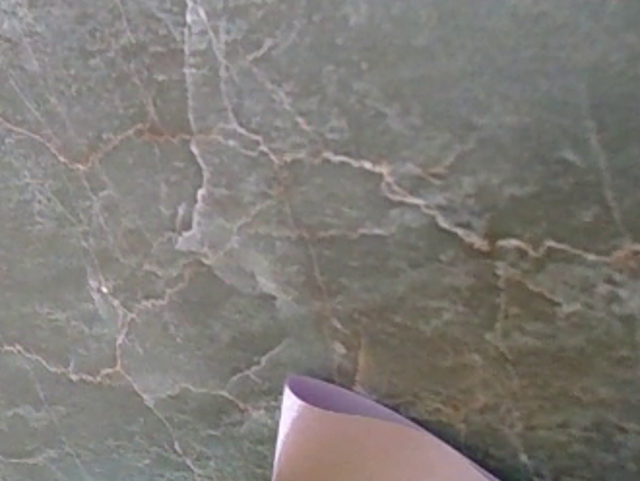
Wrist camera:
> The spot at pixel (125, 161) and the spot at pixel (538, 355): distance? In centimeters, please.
4.7 cm.
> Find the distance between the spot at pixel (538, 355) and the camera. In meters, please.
0.067 m.
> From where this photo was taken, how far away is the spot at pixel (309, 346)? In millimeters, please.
79 mm.
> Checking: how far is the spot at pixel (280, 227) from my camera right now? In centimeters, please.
7.5 cm.
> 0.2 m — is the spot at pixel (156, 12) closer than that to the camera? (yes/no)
Yes.
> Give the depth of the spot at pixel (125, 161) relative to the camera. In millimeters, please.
82 mm.
